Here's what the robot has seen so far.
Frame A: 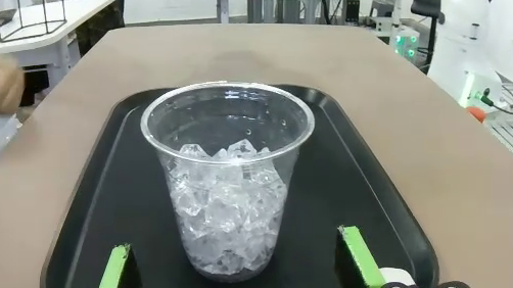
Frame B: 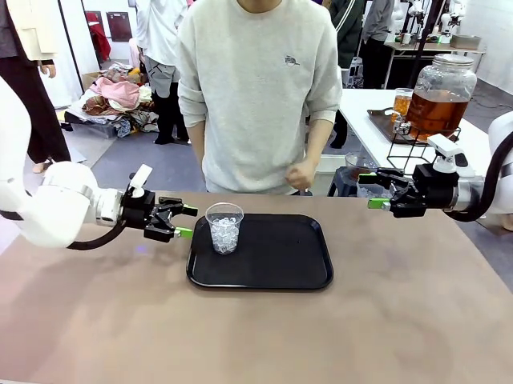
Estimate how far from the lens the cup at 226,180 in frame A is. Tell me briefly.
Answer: Roughly 18.2 cm from the viewpoint.
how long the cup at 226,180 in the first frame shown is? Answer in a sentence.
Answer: I make the cup at 226,180 in the first frame shown about 11.4 cm.
